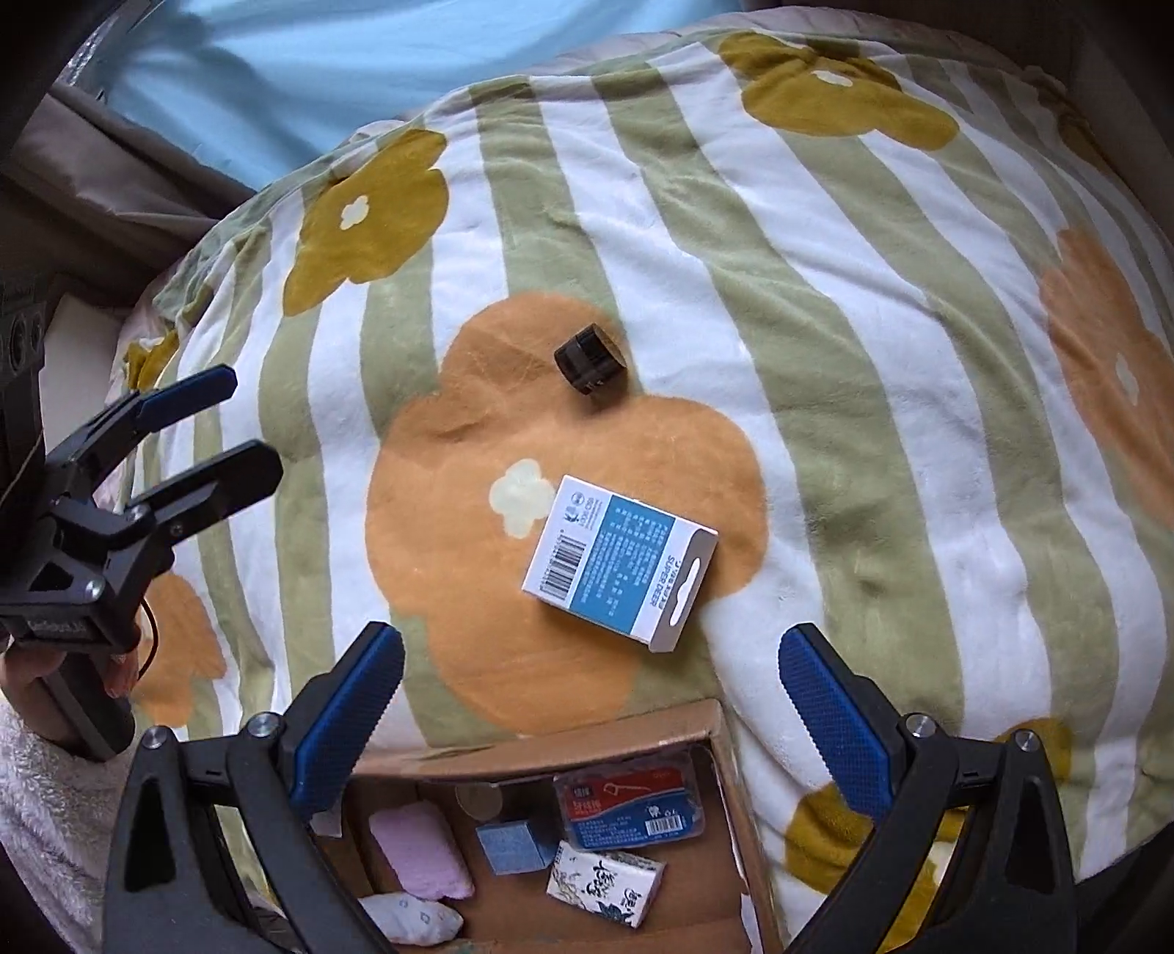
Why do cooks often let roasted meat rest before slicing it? Resting helps the meat hold on to its juices when it is cut.
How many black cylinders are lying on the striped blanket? One
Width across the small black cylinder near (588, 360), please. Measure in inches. About 1.4 in
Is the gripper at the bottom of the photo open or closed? Open
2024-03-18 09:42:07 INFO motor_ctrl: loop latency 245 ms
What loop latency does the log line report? The log line reports a loop latency of 245 ms.
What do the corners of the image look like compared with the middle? Darker, nearly black
